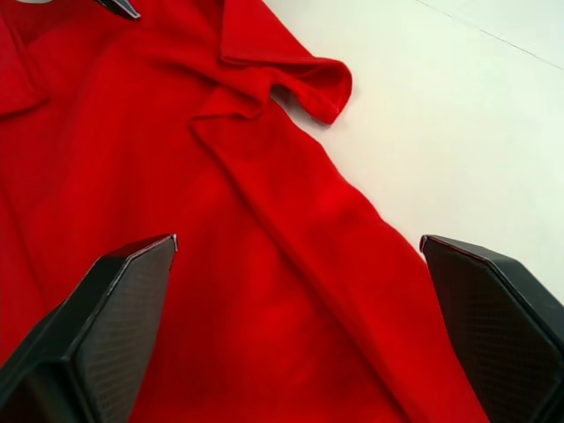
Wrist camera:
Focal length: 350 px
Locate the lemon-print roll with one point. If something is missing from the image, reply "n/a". n/a
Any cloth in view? yep
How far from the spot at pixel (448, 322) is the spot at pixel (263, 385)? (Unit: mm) ~68 mm
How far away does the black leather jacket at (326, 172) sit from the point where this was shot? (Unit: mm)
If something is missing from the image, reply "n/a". n/a
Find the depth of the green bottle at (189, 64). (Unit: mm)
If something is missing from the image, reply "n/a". n/a
